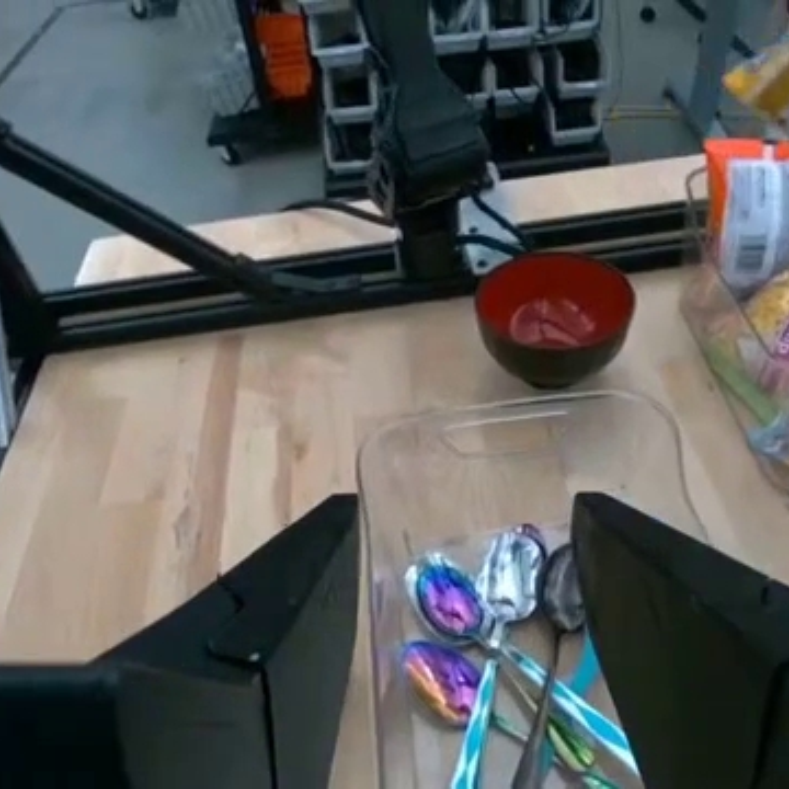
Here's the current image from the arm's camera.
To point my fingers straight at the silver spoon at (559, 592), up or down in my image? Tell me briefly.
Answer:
I'd say down.
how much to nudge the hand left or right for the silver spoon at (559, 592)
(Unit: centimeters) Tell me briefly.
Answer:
Roughly 8.2 cm to the right.
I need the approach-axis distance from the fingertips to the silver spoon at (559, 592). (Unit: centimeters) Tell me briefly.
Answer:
Something like 24.1 cm.
